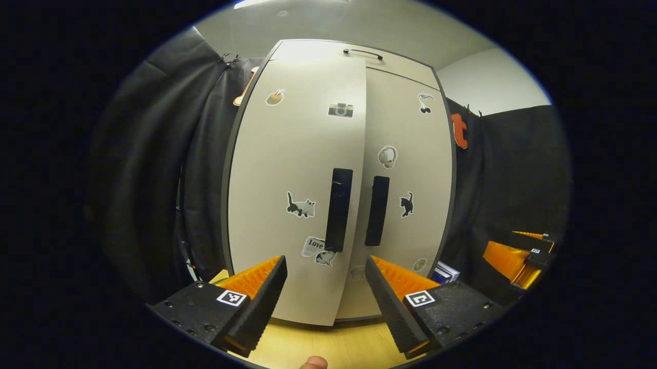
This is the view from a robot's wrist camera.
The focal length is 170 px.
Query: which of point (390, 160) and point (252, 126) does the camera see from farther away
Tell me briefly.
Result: When point (390, 160) and point (252, 126) are compared by camera distance, the farther is point (390, 160).
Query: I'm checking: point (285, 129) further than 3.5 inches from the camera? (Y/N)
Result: Y.
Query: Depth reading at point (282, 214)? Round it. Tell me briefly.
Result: The estimated depth of point (282, 214) from the camera is 8 inches.
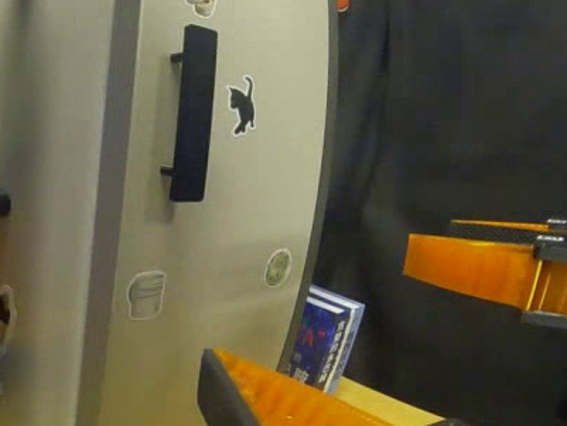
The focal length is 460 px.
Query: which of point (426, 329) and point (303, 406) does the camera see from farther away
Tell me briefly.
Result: When point (426, 329) and point (303, 406) are compared by camera distance, the farther is point (426, 329).
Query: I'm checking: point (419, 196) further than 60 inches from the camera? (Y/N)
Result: N.
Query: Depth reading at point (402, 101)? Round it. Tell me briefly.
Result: The estimated depth of point (402, 101) from the camera is 43 inches.
